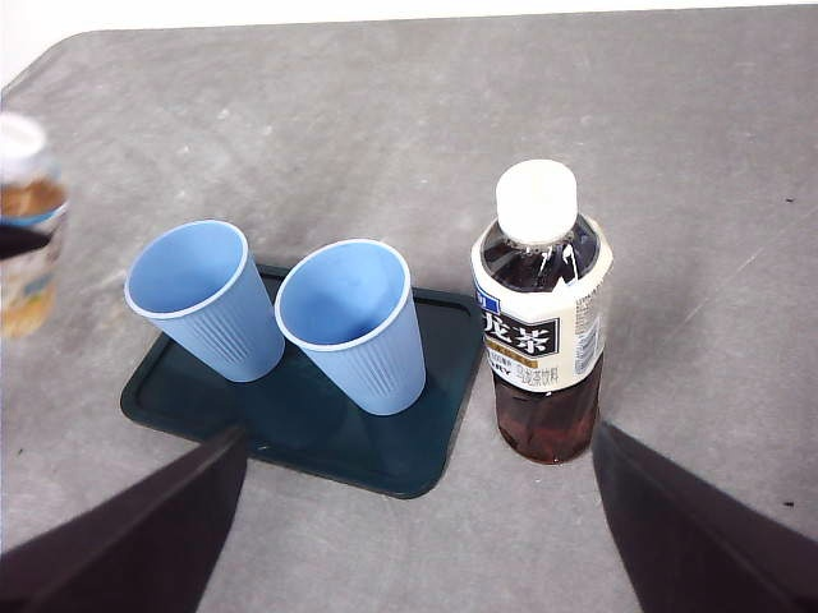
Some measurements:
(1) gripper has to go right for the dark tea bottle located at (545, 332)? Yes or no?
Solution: yes
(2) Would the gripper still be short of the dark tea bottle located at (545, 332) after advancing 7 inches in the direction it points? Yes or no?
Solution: no
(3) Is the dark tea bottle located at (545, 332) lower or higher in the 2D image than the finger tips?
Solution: higher
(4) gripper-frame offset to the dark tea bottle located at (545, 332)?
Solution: 2.1 inches right, 1.1 inches down, 4.7 inches forward
